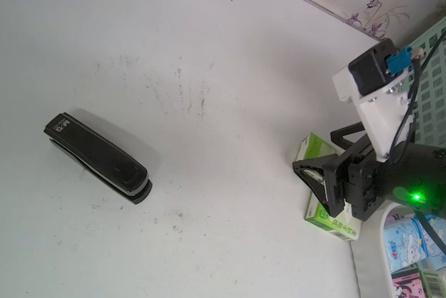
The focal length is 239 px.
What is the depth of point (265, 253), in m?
0.305
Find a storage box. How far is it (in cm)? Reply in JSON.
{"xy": [369, 270], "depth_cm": 31.9}
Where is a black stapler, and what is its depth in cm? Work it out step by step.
Location: (97, 163)
Edge pixels: (90, 169), (110, 142)
Apparent size = √((110 - 90)² + (169 - 142)²) = 34 px
Actual size ≈ 3.1 cm
Depth = focal length × actual size / apparent size = 239 × 3.1 / 34 = 21.8 cm
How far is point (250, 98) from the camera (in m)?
0.350
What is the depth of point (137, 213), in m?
0.262
